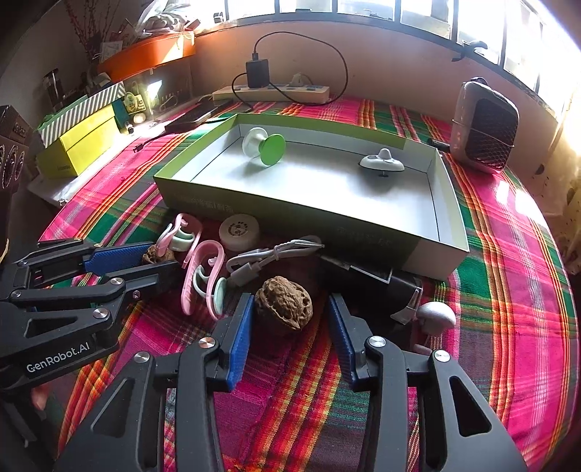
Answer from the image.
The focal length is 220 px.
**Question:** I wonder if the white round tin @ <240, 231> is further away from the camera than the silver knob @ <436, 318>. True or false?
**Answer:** true

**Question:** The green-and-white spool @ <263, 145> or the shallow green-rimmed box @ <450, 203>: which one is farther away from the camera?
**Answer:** the green-and-white spool

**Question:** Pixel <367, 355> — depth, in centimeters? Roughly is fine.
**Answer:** approximately 7 centimeters

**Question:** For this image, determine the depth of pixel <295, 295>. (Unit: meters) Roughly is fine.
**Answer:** approximately 0.11 meters

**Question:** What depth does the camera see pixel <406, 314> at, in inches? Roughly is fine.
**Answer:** approximately 4 inches

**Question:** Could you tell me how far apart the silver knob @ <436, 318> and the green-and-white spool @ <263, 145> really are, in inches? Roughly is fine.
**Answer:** approximately 8 inches

